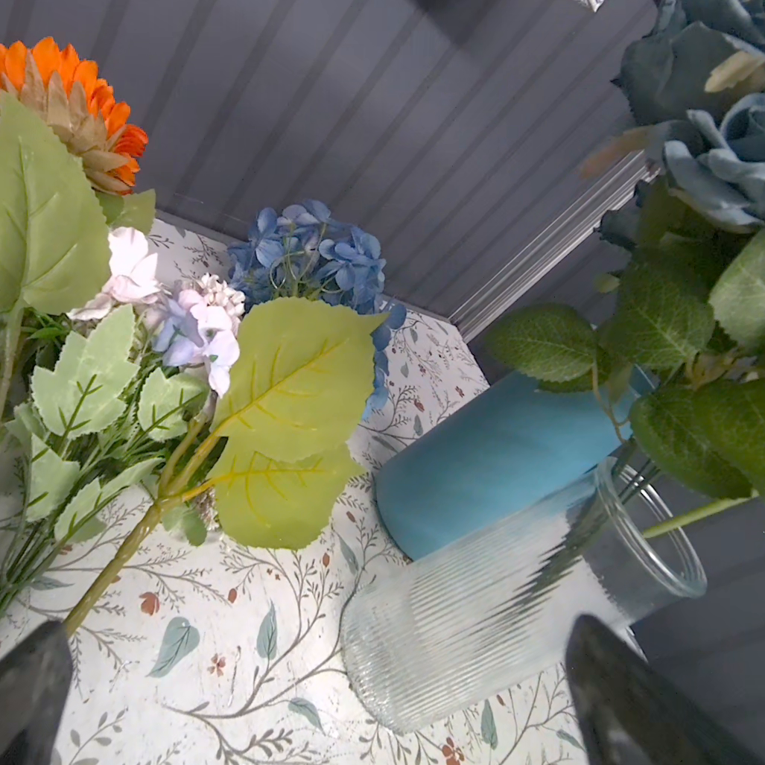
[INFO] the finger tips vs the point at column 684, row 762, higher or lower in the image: higher
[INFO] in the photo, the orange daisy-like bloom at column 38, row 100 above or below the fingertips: above
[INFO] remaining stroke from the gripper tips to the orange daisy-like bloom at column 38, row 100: 0.231 m
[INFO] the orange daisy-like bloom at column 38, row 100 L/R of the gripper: left
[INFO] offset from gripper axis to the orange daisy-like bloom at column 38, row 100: left: 0.142 m, then up: 0.084 m
